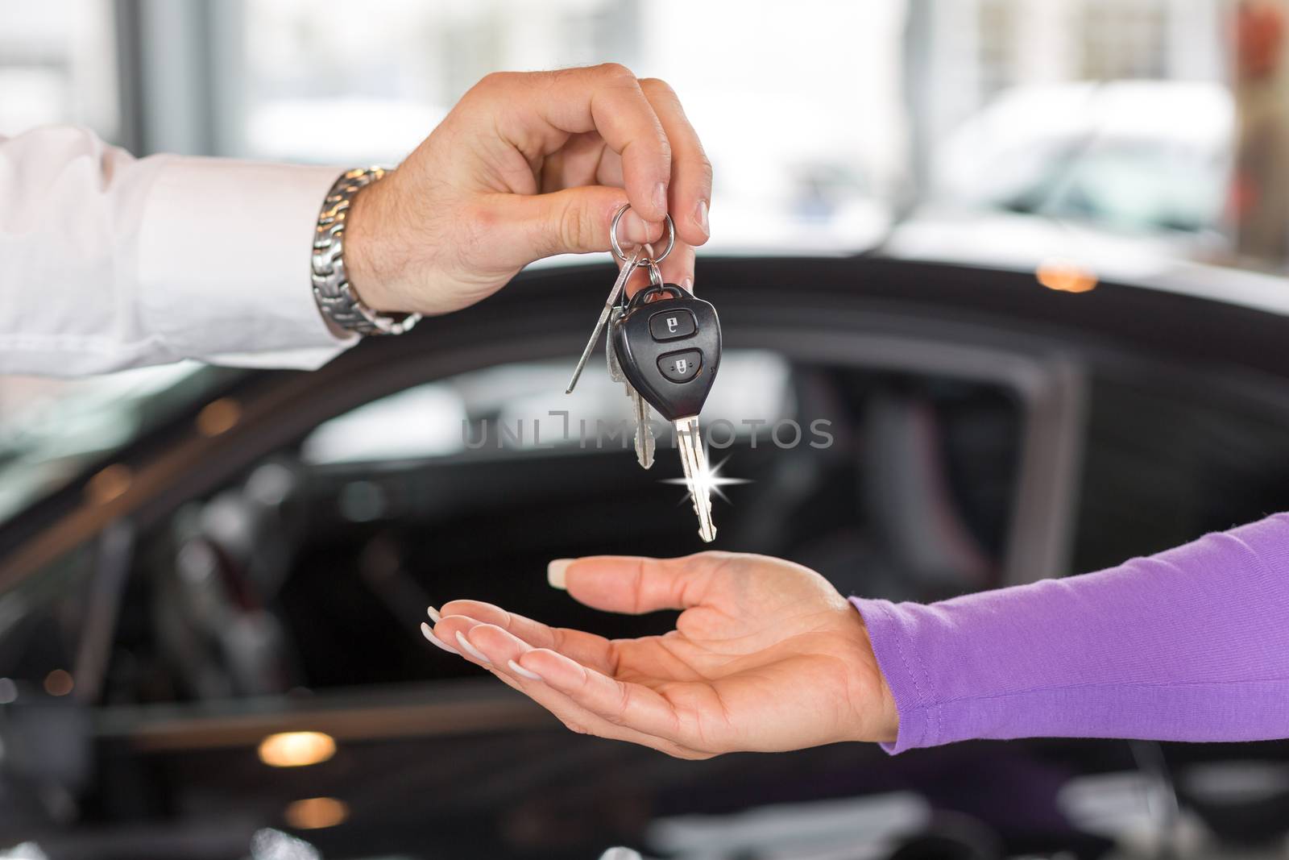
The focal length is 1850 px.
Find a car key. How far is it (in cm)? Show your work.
Location: (674, 371)
Endpoints: (651, 266), (710, 539)
Size in the image = √((710 - 651)² + (539 - 266)²) = 279 px
True size ≈ 9.3 cm
Depth = focal length · true size / size in the image = 1850 · 9.3 / 279 = 61.7 cm
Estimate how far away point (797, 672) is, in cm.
66.5
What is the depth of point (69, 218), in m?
0.776
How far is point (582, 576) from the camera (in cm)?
69.5
